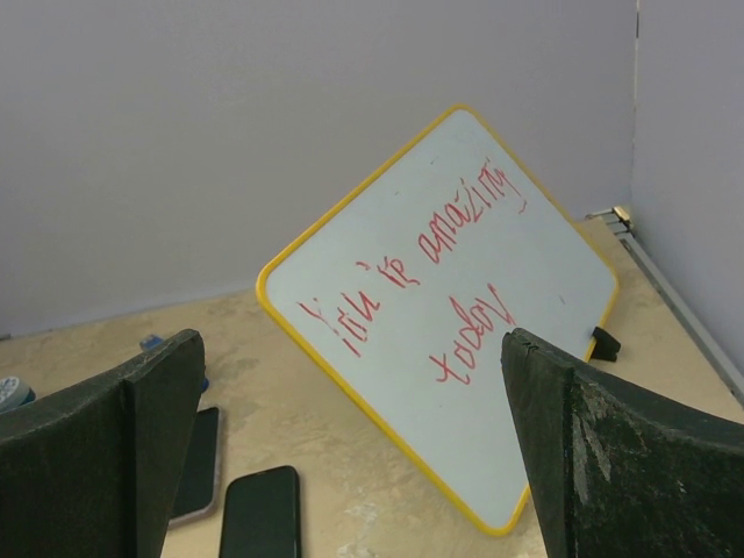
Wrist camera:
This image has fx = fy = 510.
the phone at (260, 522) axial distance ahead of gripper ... 3.9 cm.
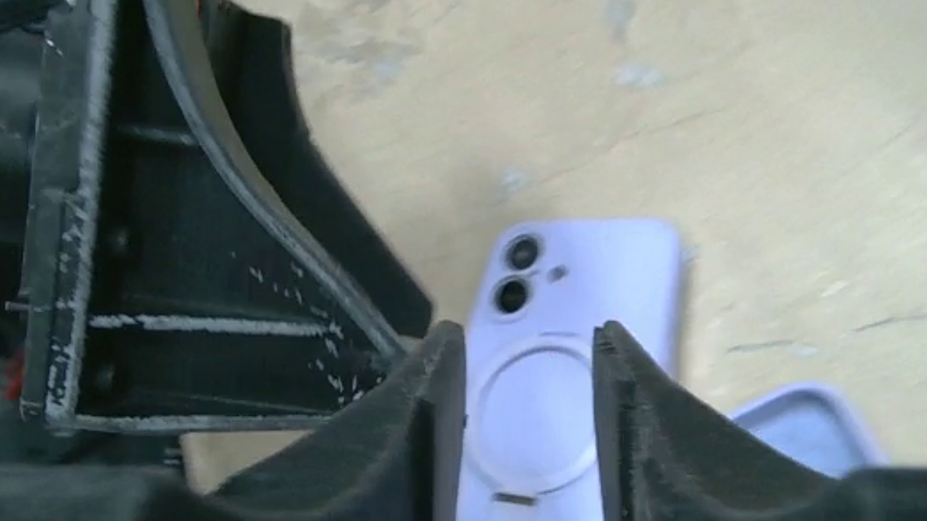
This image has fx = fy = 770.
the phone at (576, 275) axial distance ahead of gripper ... 8.5 cm.
